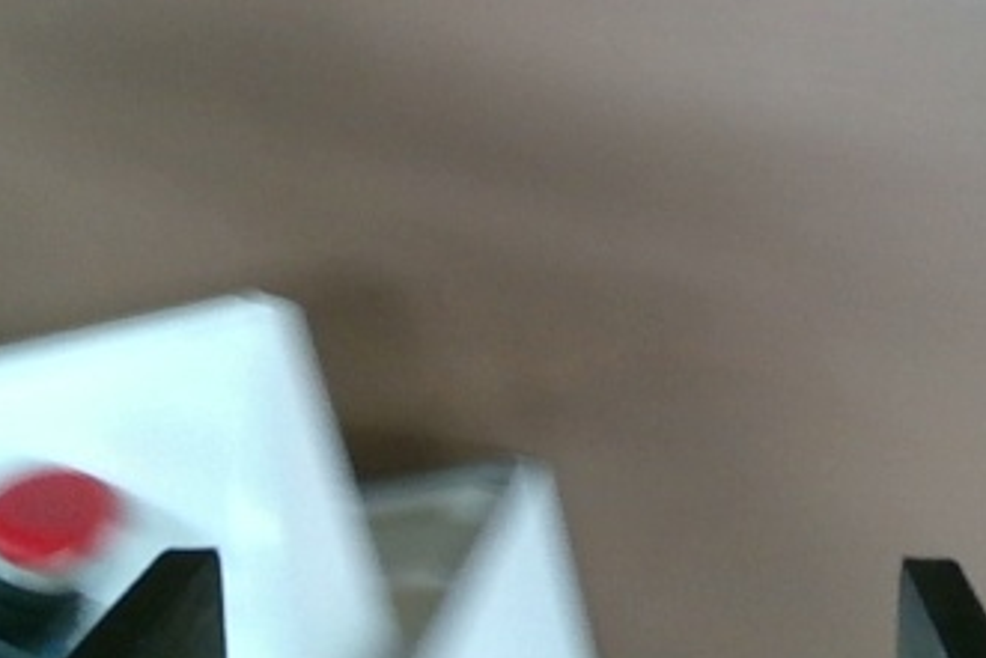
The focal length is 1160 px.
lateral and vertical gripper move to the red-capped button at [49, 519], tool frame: left: 161 millimeters, down: 61 millimeters
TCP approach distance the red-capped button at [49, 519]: 164 millimeters
